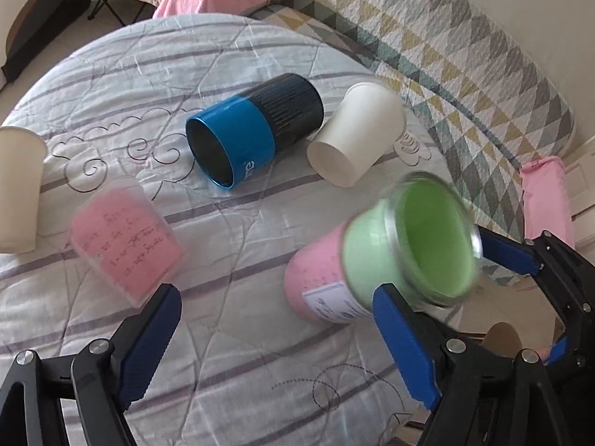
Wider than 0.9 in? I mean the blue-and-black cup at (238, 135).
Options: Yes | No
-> Yes
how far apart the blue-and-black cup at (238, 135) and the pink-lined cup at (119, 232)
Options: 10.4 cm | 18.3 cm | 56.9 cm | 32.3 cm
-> 10.4 cm
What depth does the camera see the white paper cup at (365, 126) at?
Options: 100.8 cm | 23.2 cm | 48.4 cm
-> 23.2 cm
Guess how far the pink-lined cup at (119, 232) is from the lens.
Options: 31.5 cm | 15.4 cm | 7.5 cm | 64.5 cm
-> 15.4 cm
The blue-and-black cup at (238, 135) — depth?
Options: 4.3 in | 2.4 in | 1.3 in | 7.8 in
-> 7.8 in
